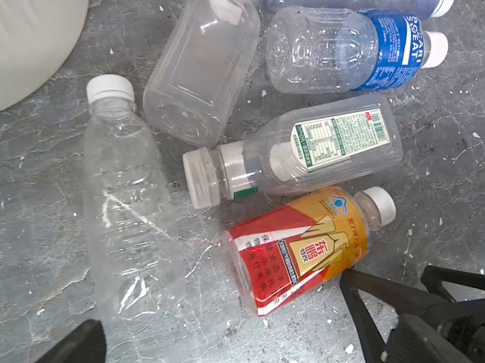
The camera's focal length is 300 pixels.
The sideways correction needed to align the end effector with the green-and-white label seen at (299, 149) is 35 mm to the right.
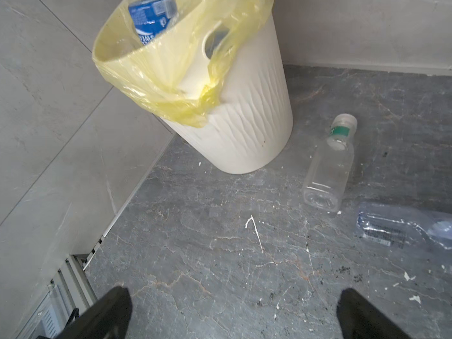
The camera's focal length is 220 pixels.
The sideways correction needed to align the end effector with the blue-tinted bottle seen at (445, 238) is 282 mm to the right.
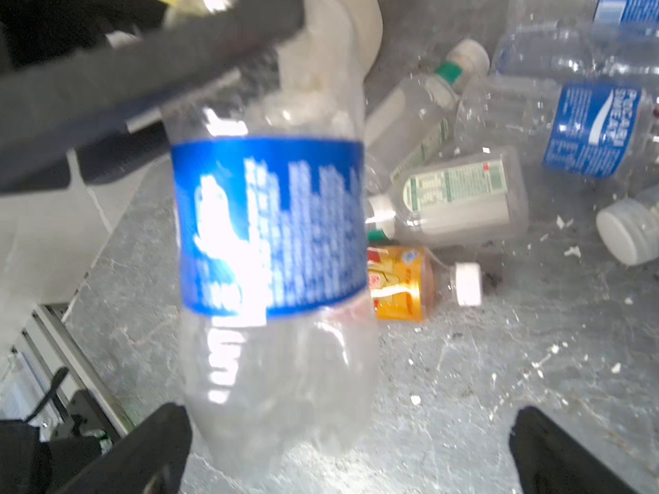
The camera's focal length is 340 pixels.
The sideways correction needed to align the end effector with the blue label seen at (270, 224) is 18 mm to the left.
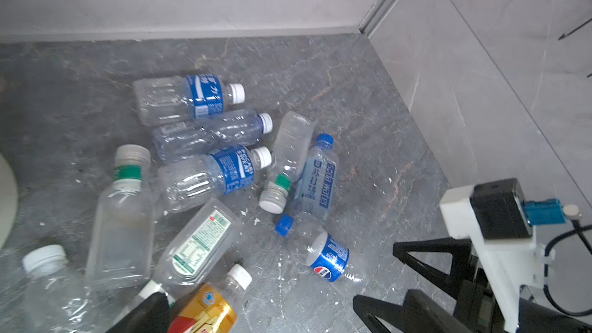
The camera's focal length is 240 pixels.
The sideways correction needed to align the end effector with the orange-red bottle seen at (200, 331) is 94 mm to the left.
